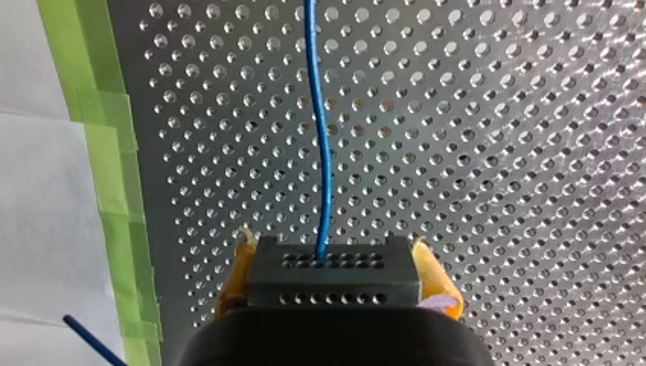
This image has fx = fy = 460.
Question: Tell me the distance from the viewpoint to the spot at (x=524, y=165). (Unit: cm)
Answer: 34.2 centimeters.

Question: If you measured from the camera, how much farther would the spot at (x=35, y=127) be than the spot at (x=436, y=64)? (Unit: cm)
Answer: 5.1 centimeters.

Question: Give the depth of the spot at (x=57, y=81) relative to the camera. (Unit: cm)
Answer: 34.5 centimeters.

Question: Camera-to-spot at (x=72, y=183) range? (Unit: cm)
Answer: 39.1 centimeters.

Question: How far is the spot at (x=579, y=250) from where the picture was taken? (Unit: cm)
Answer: 37.3 centimeters.

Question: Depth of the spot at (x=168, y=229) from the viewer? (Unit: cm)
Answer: 40.3 centimeters.

